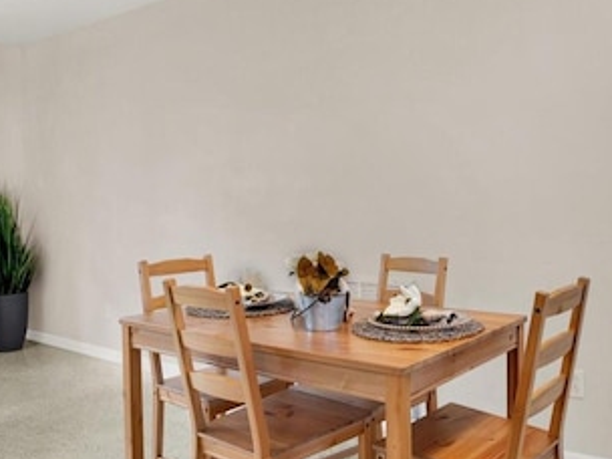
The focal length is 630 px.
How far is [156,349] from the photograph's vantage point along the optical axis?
2.25 m

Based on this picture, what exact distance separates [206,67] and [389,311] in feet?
8.57

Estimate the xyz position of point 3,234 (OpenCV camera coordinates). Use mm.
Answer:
(-2273, 26, 5429)

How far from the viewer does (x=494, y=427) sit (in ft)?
6.06

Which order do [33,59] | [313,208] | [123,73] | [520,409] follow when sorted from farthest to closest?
[33,59]
[123,73]
[313,208]
[520,409]

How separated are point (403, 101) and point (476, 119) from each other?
0.42 meters

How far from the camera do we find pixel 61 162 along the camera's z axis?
534 centimetres

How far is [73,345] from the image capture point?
530cm

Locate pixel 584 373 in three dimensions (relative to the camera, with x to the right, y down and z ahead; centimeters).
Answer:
(115, 60, 247)

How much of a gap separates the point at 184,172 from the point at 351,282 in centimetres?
156

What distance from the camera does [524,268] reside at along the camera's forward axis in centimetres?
263

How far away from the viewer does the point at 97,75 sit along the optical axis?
4.93 metres

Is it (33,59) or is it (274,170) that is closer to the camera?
(274,170)

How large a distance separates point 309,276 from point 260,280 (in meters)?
1.84

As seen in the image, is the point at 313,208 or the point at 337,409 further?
the point at 313,208

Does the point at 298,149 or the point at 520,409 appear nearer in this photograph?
the point at 520,409

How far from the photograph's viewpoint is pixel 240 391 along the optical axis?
6.15ft

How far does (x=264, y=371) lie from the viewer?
1893 mm

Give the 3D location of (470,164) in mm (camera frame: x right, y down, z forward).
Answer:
(747, -297, 2785)

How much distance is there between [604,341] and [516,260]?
0.49 metres

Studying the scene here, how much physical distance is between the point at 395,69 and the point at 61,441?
242cm

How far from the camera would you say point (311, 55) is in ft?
11.3

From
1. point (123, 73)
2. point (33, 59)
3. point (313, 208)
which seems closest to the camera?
point (313, 208)
